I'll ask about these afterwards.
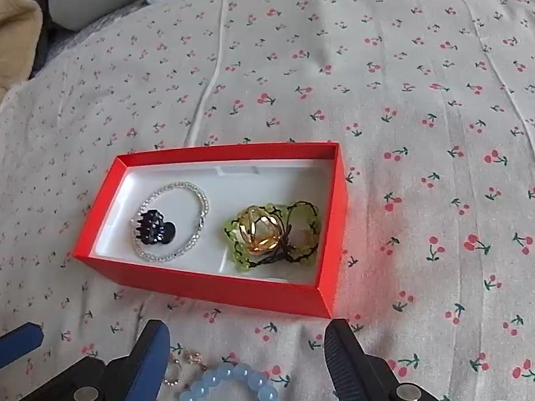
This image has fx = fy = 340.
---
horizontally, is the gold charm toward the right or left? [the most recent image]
left
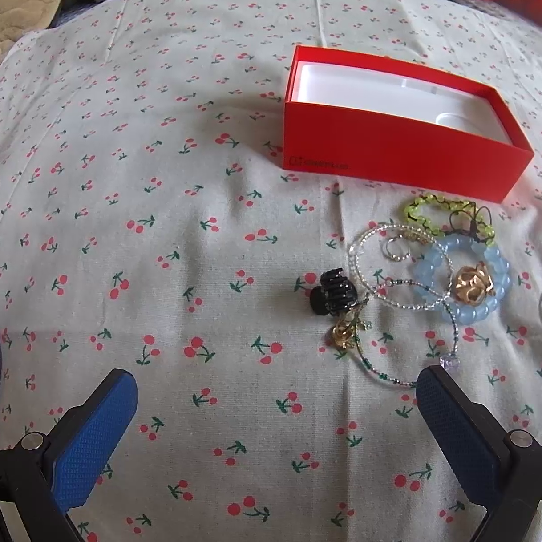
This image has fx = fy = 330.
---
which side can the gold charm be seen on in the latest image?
right
